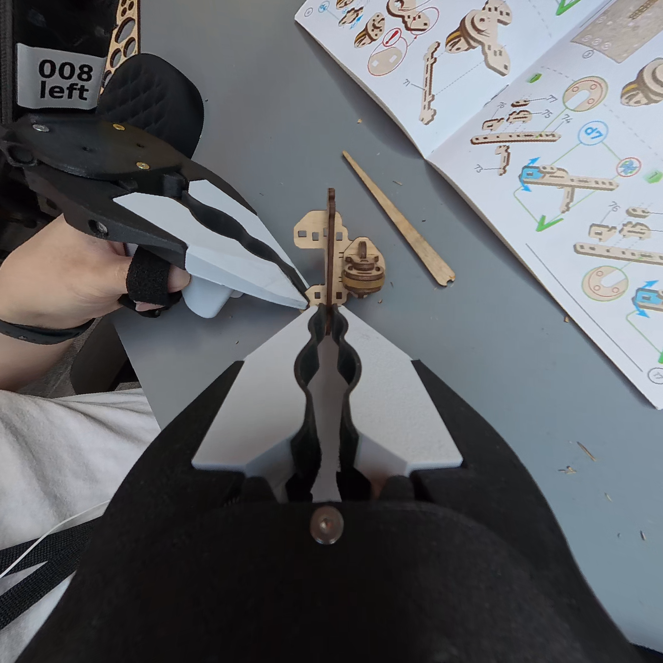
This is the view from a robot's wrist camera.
Camera distance of the tapered wooden stick at <398, 222>?
approximately 15.4 centimeters
Tell me how far into the scene the cut-out wooden sheet at <122, 46> sits, measured from the camera.
approximately 27.6 centimeters
So how far is the open instruction booklet at <520, 107> from the pale slotted plate at <312, 233>?
approximately 11.4 centimeters
Camera distance of the pale slotted plate at <312, 233>?
approximately 14.1 centimeters
Which is farther from the spot the photo was taken from, the surface at <398, 50> or the open instruction booklet at <520, 107>?
the surface at <398, 50>
Which of the surface at <5, 226> or the surface at <226, 117> is the shorter distance from the camera?
the surface at <226, 117>
Of the surface at <434, 10> and the surface at <70, 317>, which has the smaller depth?
the surface at <434, 10>
From the camera, how far is the surface at <113, 274>?
approximately 16.1 centimeters
